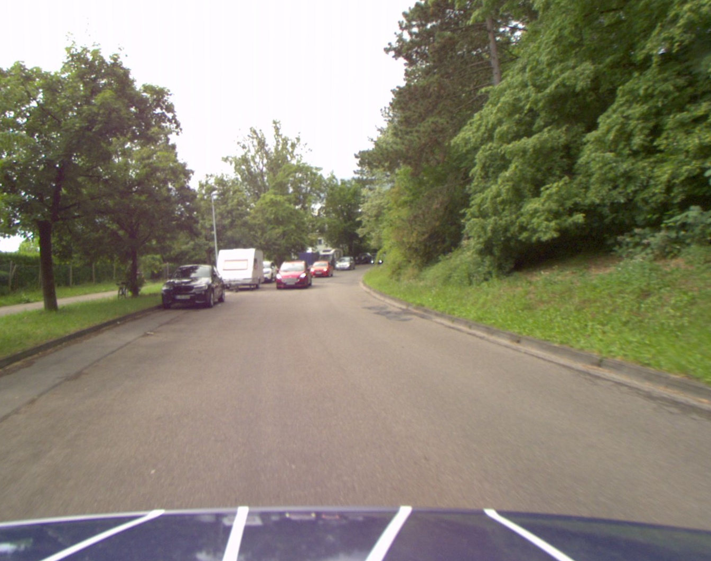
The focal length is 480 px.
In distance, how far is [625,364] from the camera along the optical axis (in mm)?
7850

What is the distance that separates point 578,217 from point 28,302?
75.0ft

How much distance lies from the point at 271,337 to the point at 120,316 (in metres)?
4.83

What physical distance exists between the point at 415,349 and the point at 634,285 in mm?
4035

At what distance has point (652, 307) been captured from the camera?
9.46 meters

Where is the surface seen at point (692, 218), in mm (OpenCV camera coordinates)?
(6211, -1229, 11131)

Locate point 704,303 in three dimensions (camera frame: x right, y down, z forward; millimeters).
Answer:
(5158, 334, 9003)

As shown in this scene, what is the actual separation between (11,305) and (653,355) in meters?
23.4

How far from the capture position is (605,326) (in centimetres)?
948

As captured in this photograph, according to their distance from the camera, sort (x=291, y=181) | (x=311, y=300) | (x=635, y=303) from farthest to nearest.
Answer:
1. (x=291, y=181)
2. (x=311, y=300)
3. (x=635, y=303)

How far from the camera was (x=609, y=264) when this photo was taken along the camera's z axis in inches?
536

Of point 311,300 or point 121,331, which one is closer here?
point 121,331

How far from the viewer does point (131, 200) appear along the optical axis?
606 inches

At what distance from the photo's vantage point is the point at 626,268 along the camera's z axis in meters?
12.1

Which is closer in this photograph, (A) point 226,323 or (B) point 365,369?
(B) point 365,369

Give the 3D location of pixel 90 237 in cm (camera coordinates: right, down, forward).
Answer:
(-1082, -171, 1746)

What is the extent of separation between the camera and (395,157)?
19.8 meters

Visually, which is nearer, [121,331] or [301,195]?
[121,331]

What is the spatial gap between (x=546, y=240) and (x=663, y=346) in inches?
172

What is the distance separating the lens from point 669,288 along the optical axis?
33.6 ft

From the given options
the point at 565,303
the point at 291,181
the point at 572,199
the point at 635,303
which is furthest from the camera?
the point at 291,181

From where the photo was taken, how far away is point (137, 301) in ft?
60.6

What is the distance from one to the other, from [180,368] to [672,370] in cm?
675
